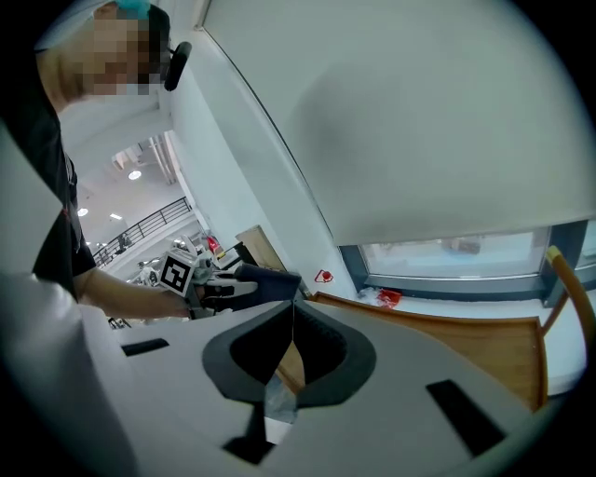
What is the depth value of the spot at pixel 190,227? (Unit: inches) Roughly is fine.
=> 217 in
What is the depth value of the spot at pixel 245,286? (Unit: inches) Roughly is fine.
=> 11 in
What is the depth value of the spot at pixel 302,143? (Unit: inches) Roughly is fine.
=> 19 in
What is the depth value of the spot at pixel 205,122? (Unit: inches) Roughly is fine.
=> 19 in
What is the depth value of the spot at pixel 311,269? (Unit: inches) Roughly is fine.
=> 23 in
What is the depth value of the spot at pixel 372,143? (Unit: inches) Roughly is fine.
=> 13 in
